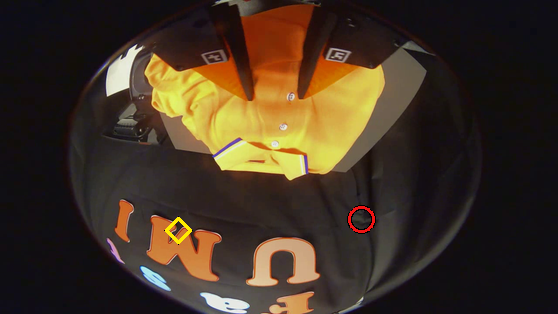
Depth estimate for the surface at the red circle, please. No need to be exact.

approx. 558 mm

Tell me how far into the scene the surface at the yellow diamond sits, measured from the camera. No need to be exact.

approx. 419 mm

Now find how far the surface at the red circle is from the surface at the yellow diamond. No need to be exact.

approx. 908 mm

